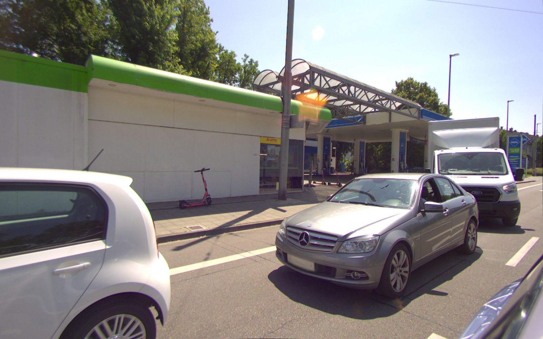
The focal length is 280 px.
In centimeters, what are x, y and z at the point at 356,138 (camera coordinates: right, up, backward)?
(1188, 355, -3747)

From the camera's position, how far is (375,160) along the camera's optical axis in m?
59.9

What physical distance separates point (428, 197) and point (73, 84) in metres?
8.69

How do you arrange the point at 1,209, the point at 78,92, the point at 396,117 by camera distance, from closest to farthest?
the point at 1,209
the point at 78,92
the point at 396,117

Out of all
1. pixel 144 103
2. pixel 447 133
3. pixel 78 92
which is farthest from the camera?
pixel 447 133

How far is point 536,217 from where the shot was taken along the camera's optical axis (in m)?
8.86

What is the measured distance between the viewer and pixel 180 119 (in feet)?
31.2

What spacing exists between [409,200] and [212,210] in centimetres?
573

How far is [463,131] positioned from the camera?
974cm

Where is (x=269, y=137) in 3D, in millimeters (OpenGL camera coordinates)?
(83, 1208, -12111)

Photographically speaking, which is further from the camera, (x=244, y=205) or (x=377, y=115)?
(x=377, y=115)

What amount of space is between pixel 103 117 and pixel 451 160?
11718 millimetres

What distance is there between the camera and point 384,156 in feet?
156

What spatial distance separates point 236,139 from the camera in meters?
11.0

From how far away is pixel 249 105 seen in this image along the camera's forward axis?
32.7ft

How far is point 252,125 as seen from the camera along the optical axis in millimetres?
11427

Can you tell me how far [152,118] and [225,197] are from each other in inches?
149

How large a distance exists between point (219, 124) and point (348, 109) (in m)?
12.4

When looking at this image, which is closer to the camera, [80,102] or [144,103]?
[80,102]

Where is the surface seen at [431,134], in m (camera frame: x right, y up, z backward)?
(6.20, 1.15, -10.67)

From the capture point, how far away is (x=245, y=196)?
11158 mm

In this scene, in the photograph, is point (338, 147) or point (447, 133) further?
point (338, 147)

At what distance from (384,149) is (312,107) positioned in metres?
40.4
